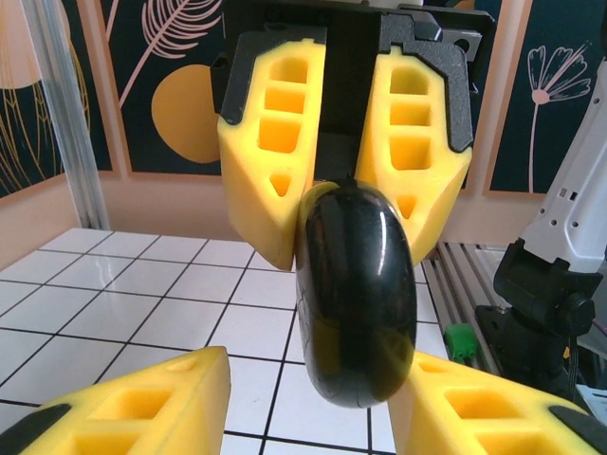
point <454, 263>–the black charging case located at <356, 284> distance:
66.1 cm.
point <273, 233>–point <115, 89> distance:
75.9 cm.
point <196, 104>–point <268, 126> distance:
66.5 cm.
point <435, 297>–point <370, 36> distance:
51.1 cm.
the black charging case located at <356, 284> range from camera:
6.3 cm.
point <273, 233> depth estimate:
8.8 cm.
